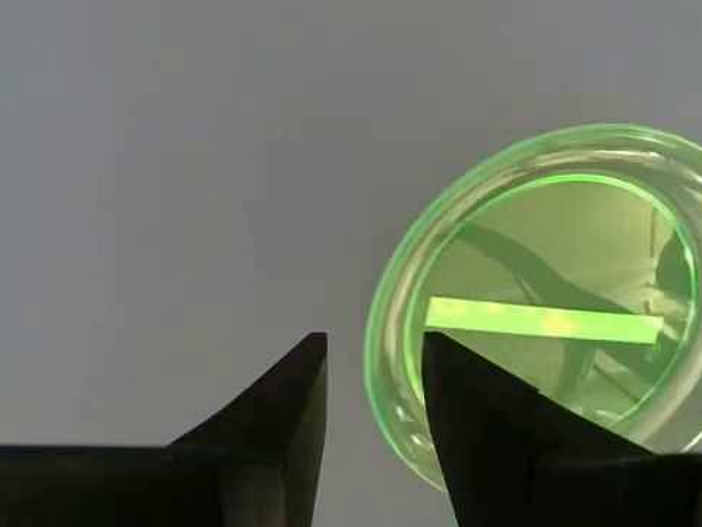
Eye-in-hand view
Which one's further back, the point at (158, 201) or the point at (378, 482)?
point at (378, 482)
How far away from the viewer does the small translucent green plate at (559, 293) sit (millimetres)? Digits only.
195
Estimate the camera's range to the point at (382, 496). (Unit: millimetres) Digits only.
218
